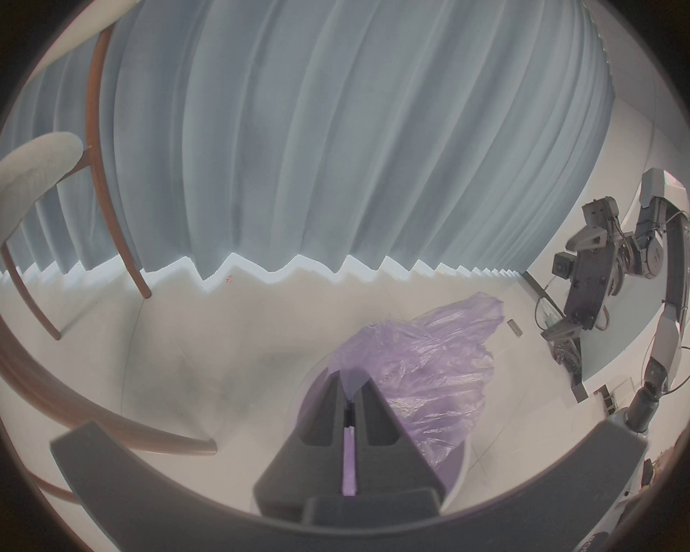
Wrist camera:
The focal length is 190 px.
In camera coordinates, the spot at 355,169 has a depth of forty-three centimetres.
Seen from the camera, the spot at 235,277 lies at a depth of fifty-one centimetres.
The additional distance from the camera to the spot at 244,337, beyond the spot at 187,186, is fourteen centimetres.
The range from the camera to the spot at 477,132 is forty-three centimetres.
